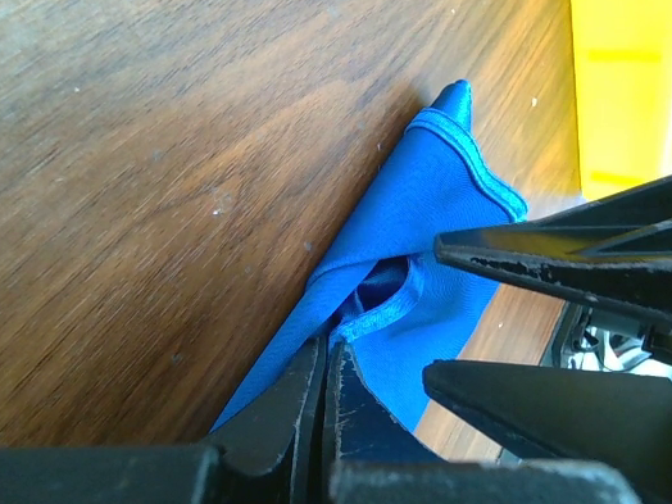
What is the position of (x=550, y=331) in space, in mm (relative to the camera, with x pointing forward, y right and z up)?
(480, 211, -78)

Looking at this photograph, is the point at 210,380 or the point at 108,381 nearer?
the point at 108,381

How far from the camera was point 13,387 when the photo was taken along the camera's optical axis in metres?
0.087

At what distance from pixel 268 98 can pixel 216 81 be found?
1.6 centimetres

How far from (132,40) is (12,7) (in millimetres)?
19

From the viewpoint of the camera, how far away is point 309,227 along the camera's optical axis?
0.467 feet

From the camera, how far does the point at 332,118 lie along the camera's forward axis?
0.139m

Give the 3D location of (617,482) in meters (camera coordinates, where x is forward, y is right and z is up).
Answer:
(0.032, 0.019, -0.016)

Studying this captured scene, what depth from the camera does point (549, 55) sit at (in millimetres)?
279

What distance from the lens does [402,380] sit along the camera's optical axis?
0.570 ft

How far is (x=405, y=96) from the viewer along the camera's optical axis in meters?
0.167

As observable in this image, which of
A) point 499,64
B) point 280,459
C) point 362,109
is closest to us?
point 280,459

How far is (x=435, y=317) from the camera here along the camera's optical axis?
17.5 cm

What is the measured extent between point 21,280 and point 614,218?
13.8 cm

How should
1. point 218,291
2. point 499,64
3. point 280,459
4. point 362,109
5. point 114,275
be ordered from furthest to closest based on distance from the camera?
1. point 499,64
2. point 362,109
3. point 218,291
4. point 114,275
5. point 280,459

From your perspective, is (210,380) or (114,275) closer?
(114,275)

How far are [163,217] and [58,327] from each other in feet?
0.093

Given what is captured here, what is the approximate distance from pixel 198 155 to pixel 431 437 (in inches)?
8.58

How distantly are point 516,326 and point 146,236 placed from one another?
31.8 cm

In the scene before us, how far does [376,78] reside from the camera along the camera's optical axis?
0.151 meters

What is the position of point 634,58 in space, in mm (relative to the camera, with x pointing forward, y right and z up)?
(286, 174, 113)

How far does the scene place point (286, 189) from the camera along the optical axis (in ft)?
0.431

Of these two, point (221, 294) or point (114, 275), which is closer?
point (114, 275)
